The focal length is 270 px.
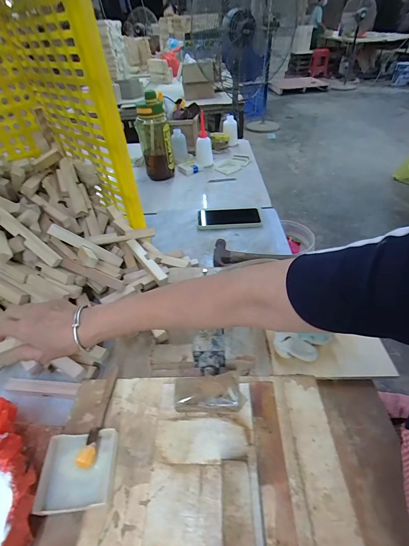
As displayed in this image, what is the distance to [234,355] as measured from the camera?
0.380 metres

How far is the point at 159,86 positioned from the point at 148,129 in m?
1.834

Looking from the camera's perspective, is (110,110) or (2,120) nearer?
(110,110)

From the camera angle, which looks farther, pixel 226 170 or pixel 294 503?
pixel 226 170

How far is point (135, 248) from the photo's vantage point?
0.546 m

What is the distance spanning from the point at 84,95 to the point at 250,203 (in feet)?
1.625

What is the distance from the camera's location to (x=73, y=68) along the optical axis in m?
0.435

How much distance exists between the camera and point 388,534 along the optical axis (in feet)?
0.898

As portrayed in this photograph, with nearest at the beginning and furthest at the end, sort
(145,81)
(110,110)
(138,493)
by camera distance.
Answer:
1. (138,493)
2. (110,110)
3. (145,81)

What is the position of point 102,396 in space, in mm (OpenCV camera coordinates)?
(-137, 166, 366)

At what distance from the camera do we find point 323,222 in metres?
1.922

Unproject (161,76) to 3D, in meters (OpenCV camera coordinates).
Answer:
(-0.352, -1.618, 2.241)

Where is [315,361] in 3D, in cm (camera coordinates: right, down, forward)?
(16.4, 13.1, 40.2)

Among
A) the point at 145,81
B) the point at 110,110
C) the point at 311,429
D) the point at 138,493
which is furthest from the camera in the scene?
the point at 145,81

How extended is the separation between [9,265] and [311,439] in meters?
0.521

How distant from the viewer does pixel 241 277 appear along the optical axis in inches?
11.56

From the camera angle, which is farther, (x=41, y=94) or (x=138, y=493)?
(x=41, y=94)

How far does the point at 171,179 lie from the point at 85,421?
0.791 metres

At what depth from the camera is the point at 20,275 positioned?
1.513 ft

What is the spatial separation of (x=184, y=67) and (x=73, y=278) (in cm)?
167.0

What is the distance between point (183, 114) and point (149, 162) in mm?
268

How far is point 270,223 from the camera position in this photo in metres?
0.716

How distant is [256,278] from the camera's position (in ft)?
0.945
